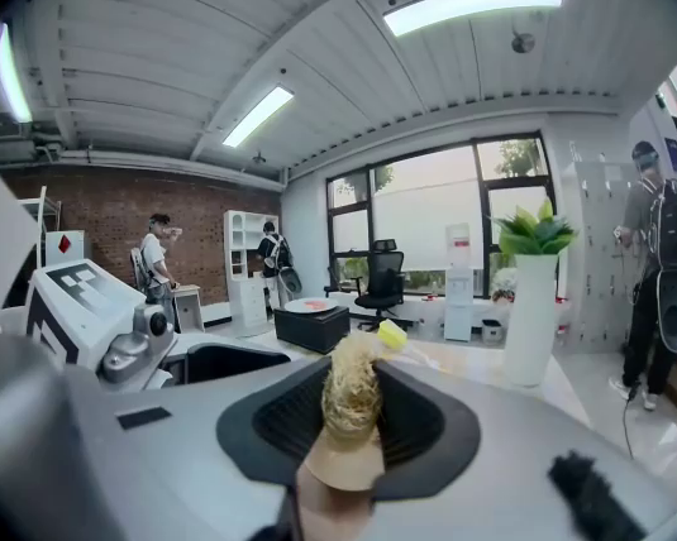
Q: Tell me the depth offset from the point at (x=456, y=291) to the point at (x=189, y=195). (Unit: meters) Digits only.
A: 0.75
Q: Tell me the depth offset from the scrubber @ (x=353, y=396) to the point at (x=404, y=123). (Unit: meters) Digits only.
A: 2.04
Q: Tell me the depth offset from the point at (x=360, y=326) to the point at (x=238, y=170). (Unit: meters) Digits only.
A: 0.53
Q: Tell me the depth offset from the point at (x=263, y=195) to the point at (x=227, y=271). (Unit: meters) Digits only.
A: -0.59
